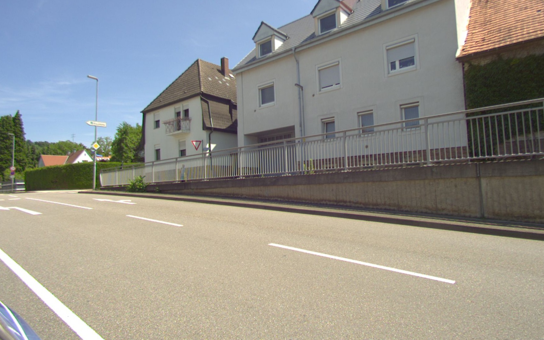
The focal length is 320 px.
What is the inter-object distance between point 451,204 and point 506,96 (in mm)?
7254

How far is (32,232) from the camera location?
7.62 meters

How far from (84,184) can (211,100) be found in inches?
801

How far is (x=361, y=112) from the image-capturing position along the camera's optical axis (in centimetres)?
1656

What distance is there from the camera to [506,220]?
737cm

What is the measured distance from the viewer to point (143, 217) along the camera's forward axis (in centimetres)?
979

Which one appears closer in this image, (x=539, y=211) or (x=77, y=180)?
(x=539, y=211)

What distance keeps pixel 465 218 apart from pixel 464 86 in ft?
26.5

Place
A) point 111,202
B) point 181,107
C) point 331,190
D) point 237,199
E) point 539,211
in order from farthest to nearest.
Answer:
point 181,107
point 111,202
point 237,199
point 331,190
point 539,211

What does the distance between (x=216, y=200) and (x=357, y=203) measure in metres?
5.71

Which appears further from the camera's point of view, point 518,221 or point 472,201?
point 472,201

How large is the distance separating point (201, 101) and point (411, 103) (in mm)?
15285

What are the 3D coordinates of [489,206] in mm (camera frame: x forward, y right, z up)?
(7639, 5109, -835)

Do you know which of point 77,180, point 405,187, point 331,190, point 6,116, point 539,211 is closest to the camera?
point 539,211

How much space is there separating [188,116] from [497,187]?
24.9m

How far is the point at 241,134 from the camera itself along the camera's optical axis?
72.4ft

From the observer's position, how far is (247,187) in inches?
519

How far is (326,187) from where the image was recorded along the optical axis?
35.0 feet

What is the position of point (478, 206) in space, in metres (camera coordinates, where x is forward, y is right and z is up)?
(7.80, 4.95, -0.86)

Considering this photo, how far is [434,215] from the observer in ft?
26.9

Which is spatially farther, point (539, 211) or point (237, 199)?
point (237, 199)

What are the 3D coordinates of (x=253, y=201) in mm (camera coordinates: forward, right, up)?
(12272, -708, -1155)

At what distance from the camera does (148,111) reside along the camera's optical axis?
96.1 ft
